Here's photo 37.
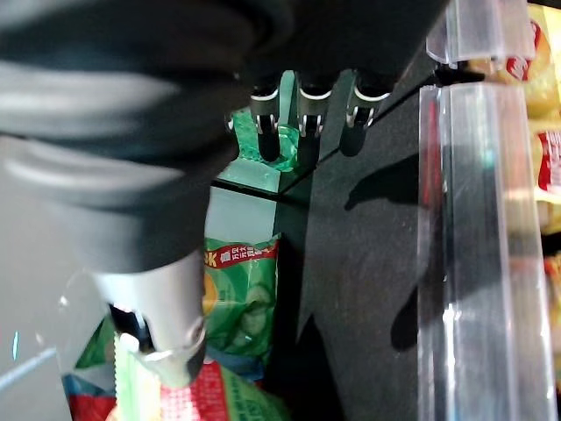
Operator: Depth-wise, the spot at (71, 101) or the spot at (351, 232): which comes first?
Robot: spot at (71, 101)
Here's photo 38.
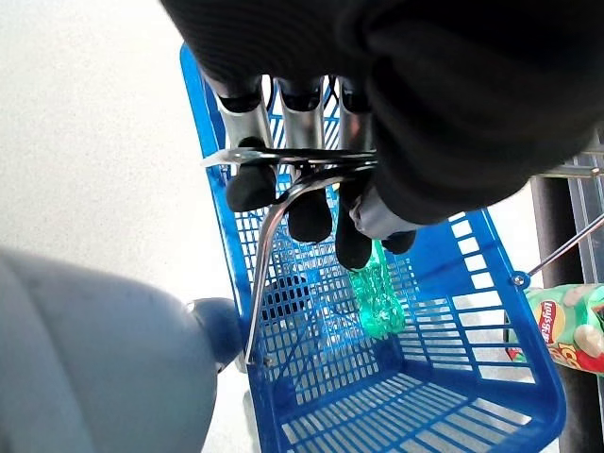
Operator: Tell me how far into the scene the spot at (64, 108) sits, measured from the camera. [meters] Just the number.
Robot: 0.425
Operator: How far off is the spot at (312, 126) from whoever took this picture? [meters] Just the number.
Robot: 0.141
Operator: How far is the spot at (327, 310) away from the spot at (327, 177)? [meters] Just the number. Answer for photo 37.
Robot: 0.130
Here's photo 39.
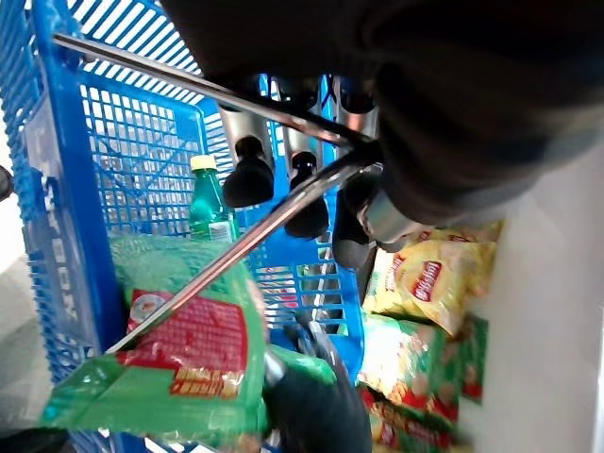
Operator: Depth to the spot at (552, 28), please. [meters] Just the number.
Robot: 0.041
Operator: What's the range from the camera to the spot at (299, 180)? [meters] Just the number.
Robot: 0.144
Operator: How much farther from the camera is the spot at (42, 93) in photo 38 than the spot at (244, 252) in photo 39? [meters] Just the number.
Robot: 0.312
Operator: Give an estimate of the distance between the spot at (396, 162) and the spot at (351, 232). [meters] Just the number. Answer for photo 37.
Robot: 0.063
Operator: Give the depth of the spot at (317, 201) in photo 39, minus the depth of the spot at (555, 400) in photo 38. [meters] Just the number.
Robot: -0.156
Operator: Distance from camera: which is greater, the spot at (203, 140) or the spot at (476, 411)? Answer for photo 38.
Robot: spot at (476, 411)
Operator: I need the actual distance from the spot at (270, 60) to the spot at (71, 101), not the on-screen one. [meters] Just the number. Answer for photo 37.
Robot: 0.047
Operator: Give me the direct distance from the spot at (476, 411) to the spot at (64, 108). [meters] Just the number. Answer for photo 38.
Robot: 0.669
